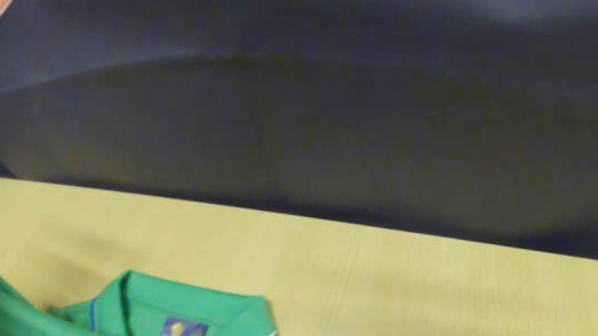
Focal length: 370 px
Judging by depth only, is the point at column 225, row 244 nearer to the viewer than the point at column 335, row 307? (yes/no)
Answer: No.
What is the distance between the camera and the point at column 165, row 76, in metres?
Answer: ~0.305 metres.
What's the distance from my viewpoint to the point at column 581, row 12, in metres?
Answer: ~0.164 metres.
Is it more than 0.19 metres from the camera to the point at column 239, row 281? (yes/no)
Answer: Yes.
